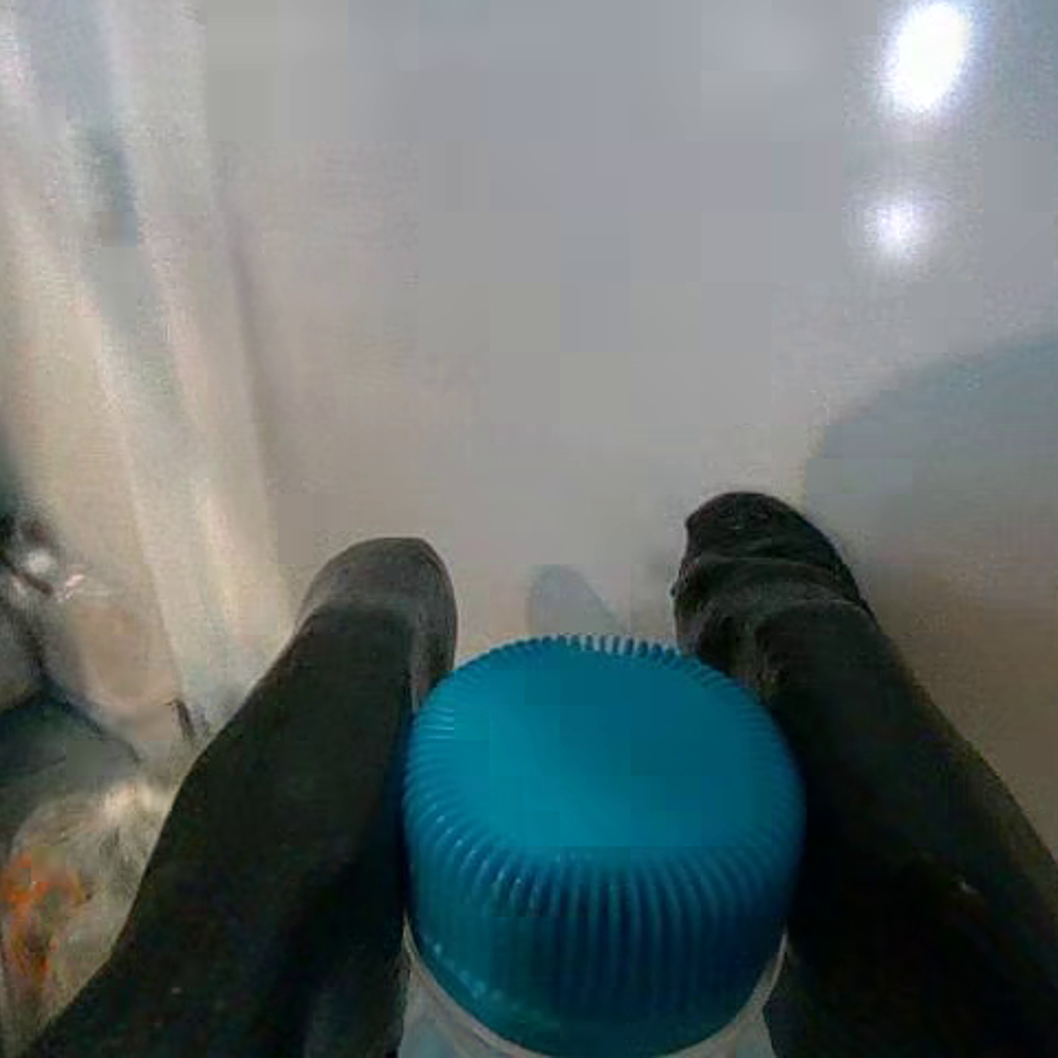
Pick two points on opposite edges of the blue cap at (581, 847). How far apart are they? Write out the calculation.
Physical span: about 2.7 cm
Edge pixels: (406, 847), (801, 847)
Span in the image = 801 - 406 = 395 px
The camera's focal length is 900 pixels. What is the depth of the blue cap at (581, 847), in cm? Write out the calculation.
Depth = focal length * physical span / span in the image = 900 * 2.7 / 395 = 6.2 cm
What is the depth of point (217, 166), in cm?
25.8
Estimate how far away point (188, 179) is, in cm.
26.9
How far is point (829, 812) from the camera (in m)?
0.06
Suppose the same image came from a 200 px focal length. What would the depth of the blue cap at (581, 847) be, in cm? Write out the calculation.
Depth = focal length * physical span / span in the image = 200 * 2.7 / 395 = 1.4 cm
